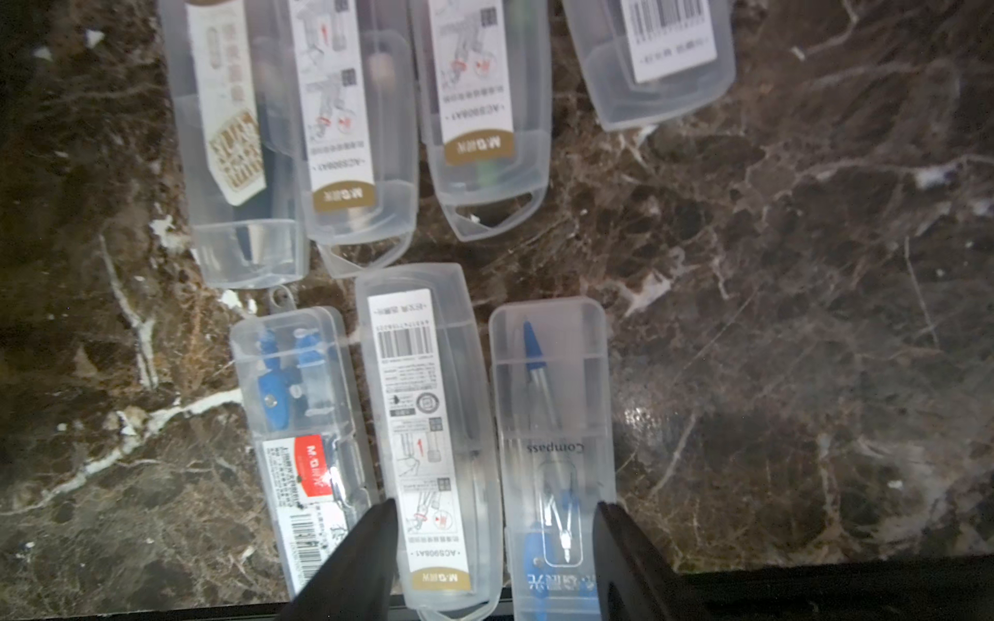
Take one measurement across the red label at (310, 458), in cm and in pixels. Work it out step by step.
Real size: about 2.3 cm
Edges: (305, 436), (319, 495)
Apparent size = sqrt((319 - 305)^2 + (495 - 436)^2) = 61 px
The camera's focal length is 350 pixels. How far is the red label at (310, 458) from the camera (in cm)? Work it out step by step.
Distance from the camera = focal length * real size / apparent size = 350 * 2.3 / 61 = 13.2 cm
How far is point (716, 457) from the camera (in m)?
0.14
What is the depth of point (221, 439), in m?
0.17
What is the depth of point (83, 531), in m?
0.18
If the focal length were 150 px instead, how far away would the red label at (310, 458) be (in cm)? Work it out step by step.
Distance from the camera = focal length * real size / apparent size = 150 * 2.3 / 61 = 5.7 cm
